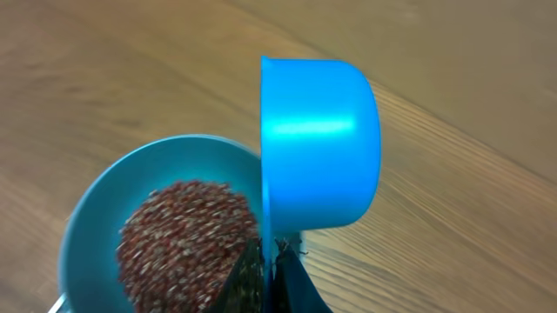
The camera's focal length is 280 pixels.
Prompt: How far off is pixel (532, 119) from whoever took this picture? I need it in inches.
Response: About 18 in

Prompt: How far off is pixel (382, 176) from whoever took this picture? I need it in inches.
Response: About 15 in

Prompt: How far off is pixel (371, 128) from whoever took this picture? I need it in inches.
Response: About 4 in

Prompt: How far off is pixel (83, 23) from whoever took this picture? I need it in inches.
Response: About 15 in

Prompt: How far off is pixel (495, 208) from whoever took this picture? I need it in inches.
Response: About 15 in

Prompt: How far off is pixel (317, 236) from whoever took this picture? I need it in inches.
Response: About 13 in

